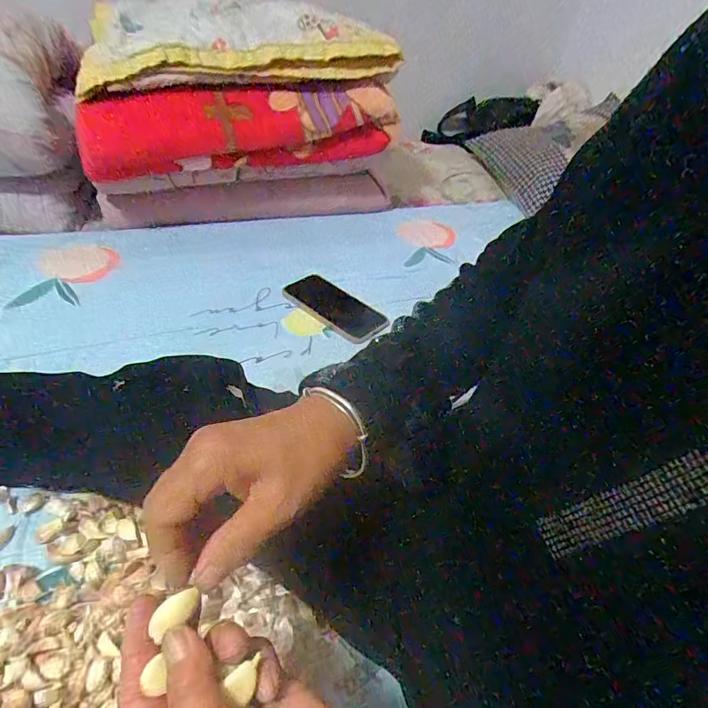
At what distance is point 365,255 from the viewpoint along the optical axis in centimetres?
82.8

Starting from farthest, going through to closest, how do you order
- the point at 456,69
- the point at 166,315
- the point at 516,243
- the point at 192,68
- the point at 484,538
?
the point at 456,69
the point at 192,68
the point at 166,315
the point at 484,538
the point at 516,243

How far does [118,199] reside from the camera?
815 millimetres

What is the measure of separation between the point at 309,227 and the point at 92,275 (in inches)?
15.07

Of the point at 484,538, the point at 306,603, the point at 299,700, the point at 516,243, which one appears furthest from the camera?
the point at 306,603

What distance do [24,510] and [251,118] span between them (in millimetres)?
667

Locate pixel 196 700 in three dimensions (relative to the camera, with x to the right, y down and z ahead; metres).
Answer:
(-0.064, 0.141, 0.183)

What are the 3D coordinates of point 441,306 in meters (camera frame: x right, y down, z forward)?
(0.062, -0.034, 0.319)

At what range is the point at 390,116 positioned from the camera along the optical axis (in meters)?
0.816

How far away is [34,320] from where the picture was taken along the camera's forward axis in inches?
24.86

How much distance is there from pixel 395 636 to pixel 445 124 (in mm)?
1412

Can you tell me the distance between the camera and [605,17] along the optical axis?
1314 mm

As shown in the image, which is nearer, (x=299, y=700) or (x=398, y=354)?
(x=299, y=700)

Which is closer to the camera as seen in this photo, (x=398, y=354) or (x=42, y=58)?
(x=398, y=354)

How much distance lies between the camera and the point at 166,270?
28.34 inches

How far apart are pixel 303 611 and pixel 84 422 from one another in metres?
0.287

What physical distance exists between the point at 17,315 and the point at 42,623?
44.3 cm

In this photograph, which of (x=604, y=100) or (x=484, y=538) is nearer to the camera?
(x=484, y=538)

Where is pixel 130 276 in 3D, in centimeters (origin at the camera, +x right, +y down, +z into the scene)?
(-36.0, -12.4, 72.3)

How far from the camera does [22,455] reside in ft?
1.496

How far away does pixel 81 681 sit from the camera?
324 millimetres

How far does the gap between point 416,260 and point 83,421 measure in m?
0.599

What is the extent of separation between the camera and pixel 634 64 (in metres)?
1.280
